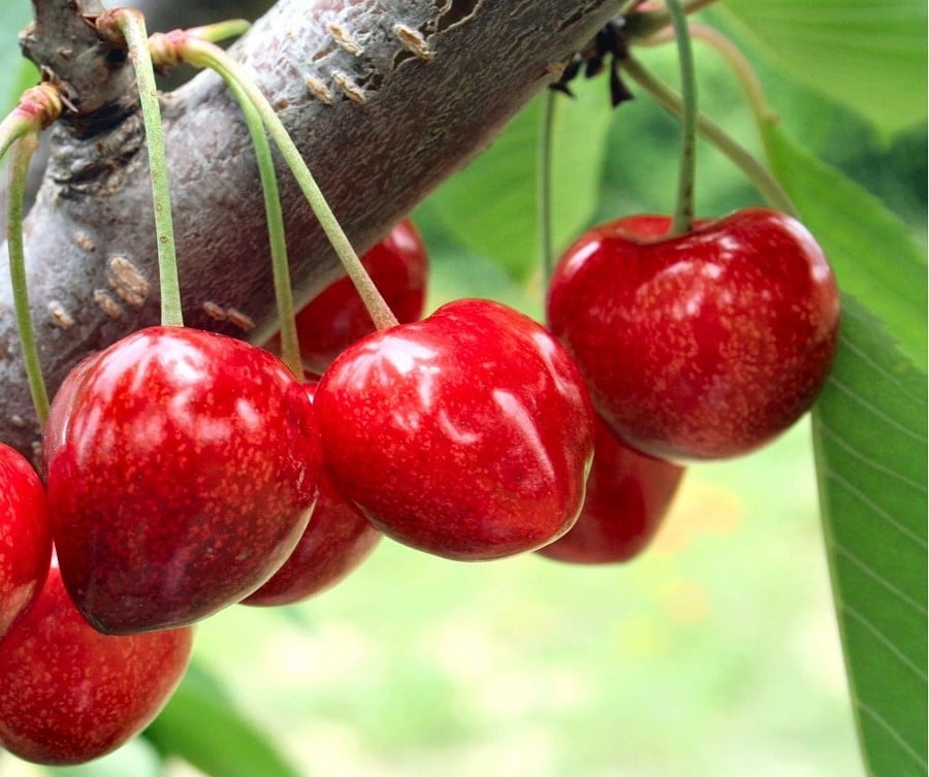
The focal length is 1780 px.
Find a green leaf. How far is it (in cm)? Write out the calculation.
Pixel: (878, 536)
Edges: (854, 300), (895, 775)
Apparent size = √((895 − 854)² + (775 − 300)²) = 477 px
True size ≈ 5.1 cm
Depth = focal length × true size ÷ apparent size = 1780 × 5.1 ÷ 477 = 19.0 cm
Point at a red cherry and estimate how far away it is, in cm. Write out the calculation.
Pixel: (179, 478)
Edges: (108, 633), (241, 342)
Apparent size = √((241 − 108)² + (633 − 342)²) = 320 px
True size ≈ 2.5 cm
Depth = focal length × true size ÷ apparent size = 1780 × 2.5 ÷ 320 = 13.9 cm
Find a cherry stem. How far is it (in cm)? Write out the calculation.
Pixel: (159, 169)
Edges: (125, 8), (181, 324)
Apparent size = √((181 − 125)² + (324 − 8)²) = 321 px
True size ≈ 2.6 cm
Depth = focal length × true size ÷ apparent size = 1780 × 2.6 ÷ 321 = 14.4 cm
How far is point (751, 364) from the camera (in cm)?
17.3
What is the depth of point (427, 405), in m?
0.141
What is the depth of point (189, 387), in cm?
13.6
